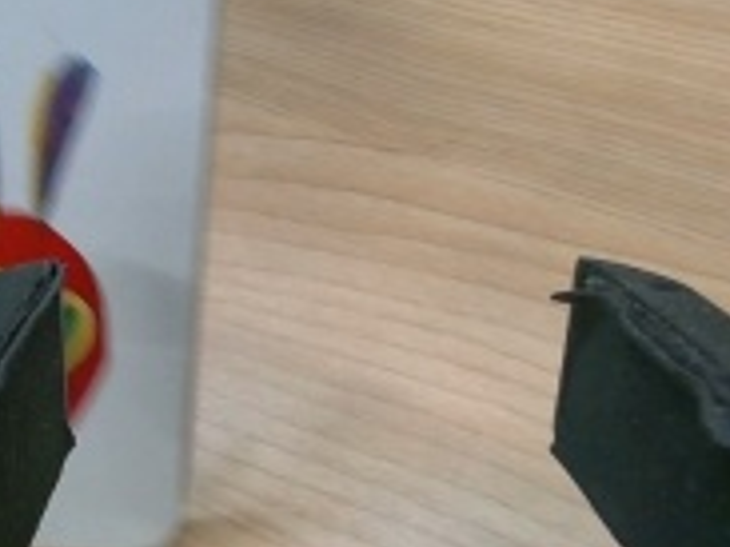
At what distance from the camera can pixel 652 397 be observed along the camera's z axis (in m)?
0.080

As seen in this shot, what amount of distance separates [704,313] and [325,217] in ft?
0.371

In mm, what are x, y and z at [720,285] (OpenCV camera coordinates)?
(64, 2, 170)

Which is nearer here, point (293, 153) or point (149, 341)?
point (149, 341)

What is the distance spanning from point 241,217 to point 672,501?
0.431 feet

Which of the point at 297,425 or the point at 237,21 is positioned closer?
the point at 297,425

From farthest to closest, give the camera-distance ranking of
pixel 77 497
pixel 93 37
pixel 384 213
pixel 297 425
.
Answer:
pixel 384 213 > pixel 297 425 > pixel 77 497 > pixel 93 37

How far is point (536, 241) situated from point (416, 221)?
2.5 cm

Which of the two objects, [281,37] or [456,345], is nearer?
[456,345]

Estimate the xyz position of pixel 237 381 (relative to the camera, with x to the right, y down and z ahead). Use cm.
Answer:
(-2.6, 2.1, 17.0)

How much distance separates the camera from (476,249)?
0.181 metres

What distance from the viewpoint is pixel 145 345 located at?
5.11 inches

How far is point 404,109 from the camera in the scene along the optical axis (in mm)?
206

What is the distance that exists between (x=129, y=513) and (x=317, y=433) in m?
0.038

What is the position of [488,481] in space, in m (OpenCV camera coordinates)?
(0.020, 0.035, 0.153)

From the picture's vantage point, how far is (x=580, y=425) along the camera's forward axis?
0.094 m

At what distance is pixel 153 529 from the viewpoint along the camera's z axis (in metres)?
0.141

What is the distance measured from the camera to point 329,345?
0.565 ft

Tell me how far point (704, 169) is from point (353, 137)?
7.3 cm

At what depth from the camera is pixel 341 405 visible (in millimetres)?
165

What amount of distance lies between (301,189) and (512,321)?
5.7cm

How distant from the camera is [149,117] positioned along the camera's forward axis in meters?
0.119

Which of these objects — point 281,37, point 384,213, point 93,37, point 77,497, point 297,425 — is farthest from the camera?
point 281,37
